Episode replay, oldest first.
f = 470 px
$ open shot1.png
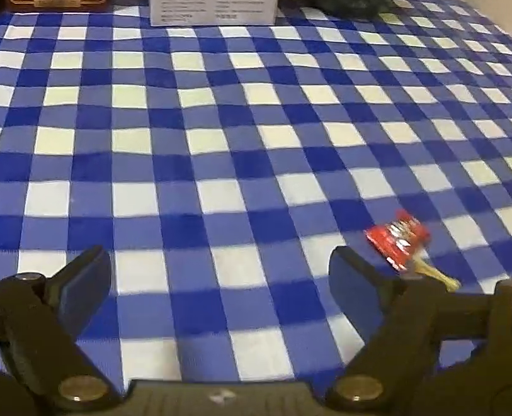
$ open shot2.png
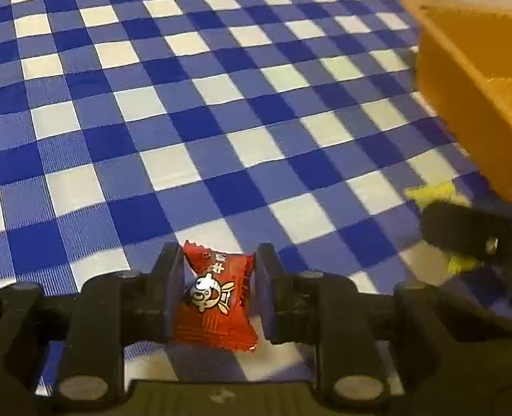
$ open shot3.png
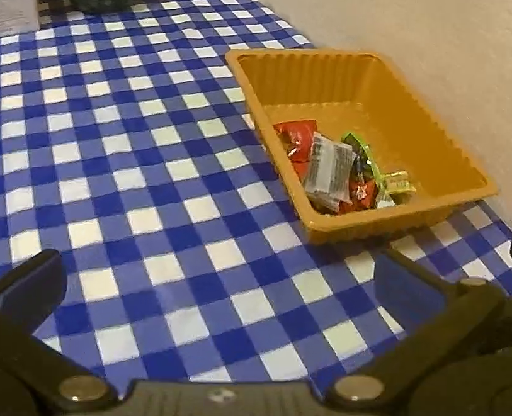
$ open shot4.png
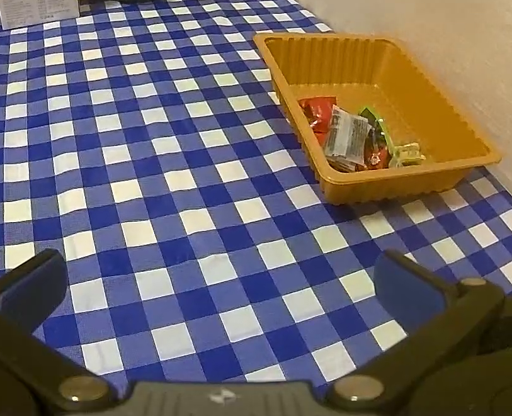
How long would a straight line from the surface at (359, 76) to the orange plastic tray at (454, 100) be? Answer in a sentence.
The estimated distance from the orange plastic tray at (454, 100) to the surface at (359, 76) is 0.156m.

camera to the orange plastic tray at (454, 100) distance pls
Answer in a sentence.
Measured from the camera, the orange plastic tray at (454, 100) is 0.517m away.

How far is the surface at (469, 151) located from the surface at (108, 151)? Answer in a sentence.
The vector from the surface at (469, 151) to the surface at (108, 151) has a length of 0.397m.

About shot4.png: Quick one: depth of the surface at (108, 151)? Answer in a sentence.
Relative to the camera, the surface at (108, 151) sits at a depth of 0.480m.

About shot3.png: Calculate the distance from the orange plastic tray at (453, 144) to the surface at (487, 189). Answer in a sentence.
The orange plastic tray at (453, 144) and the surface at (487, 189) are 0.073m apart.

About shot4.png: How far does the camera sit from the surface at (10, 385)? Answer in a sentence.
From where the picture was taken, the surface at (10, 385) is about 0.059m away.

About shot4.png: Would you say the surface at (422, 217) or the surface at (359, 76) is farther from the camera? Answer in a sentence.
Between the surface at (422, 217) and the surface at (359, 76), the one lying at greater depth is the surface at (359, 76).

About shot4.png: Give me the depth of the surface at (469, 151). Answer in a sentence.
The surface at (469, 151) sits 0.484m from the camera.

